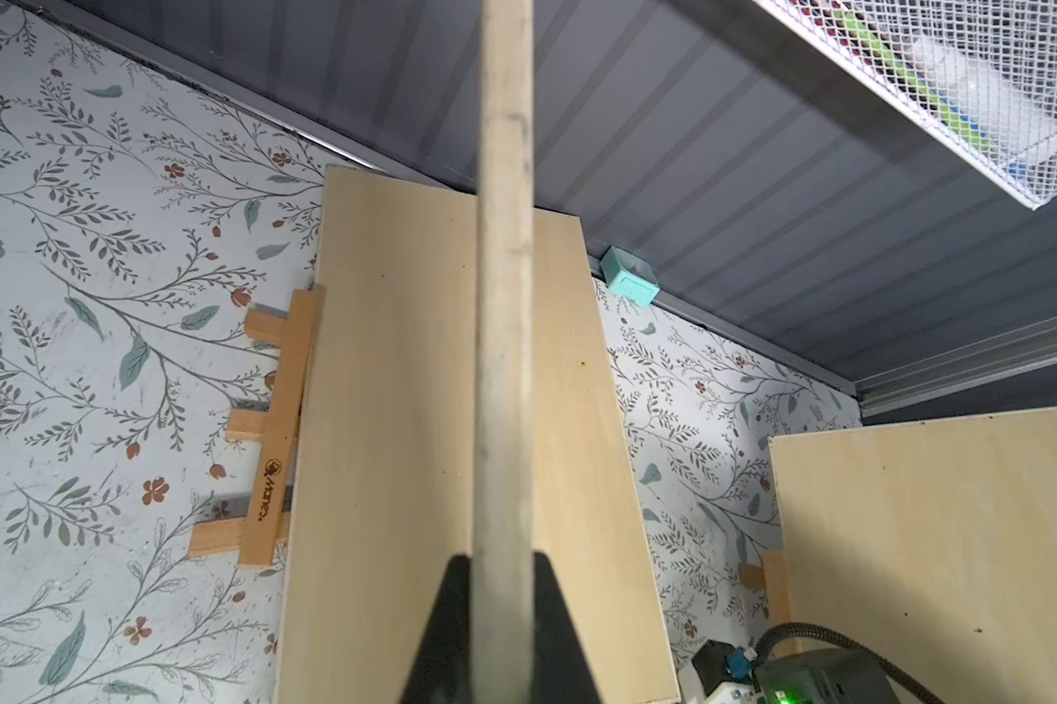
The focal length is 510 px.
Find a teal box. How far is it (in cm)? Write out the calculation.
Pixel: (628, 276)
Edge pixels: (601, 263), (659, 290)
Apparent size = sqrt((659 - 601)^2 + (290 - 263)^2) = 64 px
Real size ≈ 7.5 cm
Distance from the camera = focal length * real size / apparent size = 510 * 7.5 / 64 = 59.8 cm
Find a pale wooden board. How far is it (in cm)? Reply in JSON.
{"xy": [1028, 526], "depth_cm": 40.8}
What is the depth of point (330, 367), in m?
0.403
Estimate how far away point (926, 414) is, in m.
0.733
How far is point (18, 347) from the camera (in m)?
0.356
